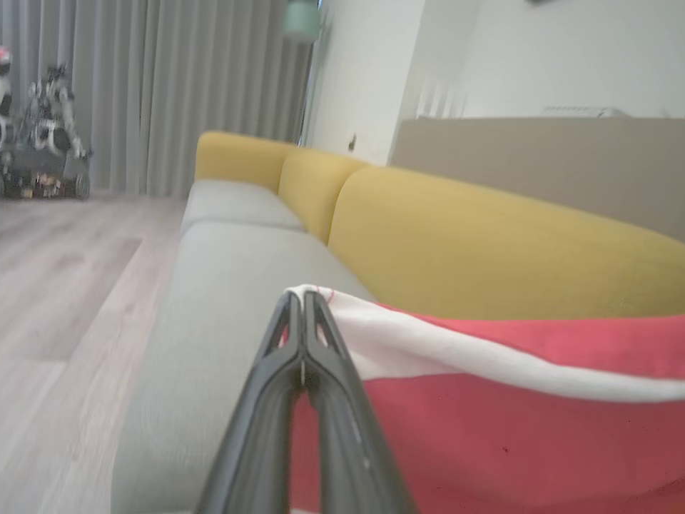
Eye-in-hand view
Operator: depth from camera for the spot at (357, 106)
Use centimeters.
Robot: 218.2 centimeters.
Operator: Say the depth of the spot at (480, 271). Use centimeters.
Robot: 70.2 centimeters.
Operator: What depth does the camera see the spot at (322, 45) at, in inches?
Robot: 119.3 inches.
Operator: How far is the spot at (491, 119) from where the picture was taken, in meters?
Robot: 1.174 meters.
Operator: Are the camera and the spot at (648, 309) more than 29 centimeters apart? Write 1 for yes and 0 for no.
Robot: 1
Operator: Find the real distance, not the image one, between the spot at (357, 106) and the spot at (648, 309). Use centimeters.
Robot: 198.3 centimeters.
